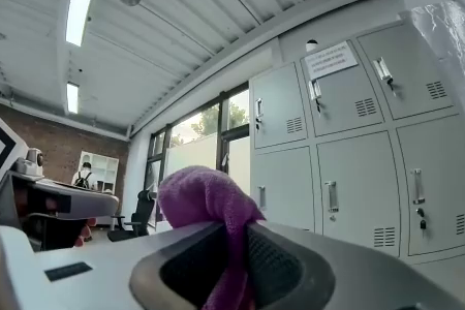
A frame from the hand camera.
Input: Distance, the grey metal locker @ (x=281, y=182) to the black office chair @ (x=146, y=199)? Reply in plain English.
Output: Straight-line distance, the grey metal locker @ (x=281, y=182) to the black office chair @ (x=146, y=199): 93.6 inches.
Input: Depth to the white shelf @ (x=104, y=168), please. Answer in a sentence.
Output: From the viewpoint of this photo, the white shelf @ (x=104, y=168) is 128.5 inches away.
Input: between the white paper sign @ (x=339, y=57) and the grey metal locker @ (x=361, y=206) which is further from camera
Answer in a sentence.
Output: In this photo, of the white paper sign @ (x=339, y=57) and the grey metal locker @ (x=361, y=206), the more distant one is the white paper sign.
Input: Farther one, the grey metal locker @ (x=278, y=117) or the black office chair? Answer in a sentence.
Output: Of the pair the grey metal locker @ (x=278, y=117) and the black office chair, the one farther out is the black office chair.
